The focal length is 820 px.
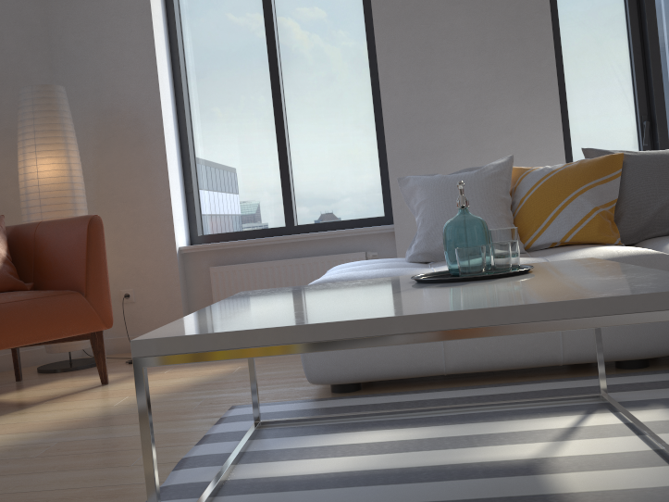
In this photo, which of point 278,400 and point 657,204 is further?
point 657,204

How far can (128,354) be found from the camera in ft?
15.9

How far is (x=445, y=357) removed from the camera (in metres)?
2.94

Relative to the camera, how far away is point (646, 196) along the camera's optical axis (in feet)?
11.5

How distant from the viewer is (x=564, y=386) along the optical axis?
9.03 feet

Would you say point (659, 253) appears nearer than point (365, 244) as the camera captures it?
Yes

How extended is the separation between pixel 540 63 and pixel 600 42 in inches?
26.5

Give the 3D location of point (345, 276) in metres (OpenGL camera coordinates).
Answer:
(0.04, -0.09, -3.07)

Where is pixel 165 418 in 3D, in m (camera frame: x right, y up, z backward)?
(-0.61, -0.60, -2.94)

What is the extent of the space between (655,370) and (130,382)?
226cm

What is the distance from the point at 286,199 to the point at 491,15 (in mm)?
1643

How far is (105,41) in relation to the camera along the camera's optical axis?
486 centimetres

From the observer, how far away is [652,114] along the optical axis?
5023 millimetres

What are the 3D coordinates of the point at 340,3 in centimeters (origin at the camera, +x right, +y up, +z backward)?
(4, 158, -521)

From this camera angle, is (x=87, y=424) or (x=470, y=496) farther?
(x=87, y=424)

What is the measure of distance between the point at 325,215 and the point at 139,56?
150 centimetres

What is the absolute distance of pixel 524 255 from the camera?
344 cm

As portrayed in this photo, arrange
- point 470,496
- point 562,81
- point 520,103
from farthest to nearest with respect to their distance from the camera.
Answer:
1. point 562,81
2. point 520,103
3. point 470,496

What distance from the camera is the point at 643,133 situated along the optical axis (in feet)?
16.6

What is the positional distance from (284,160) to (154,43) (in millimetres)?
1054

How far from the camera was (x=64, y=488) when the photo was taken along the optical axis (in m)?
2.18

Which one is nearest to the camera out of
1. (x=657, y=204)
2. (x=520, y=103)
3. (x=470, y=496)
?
(x=470, y=496)

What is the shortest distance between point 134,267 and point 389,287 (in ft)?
10.0
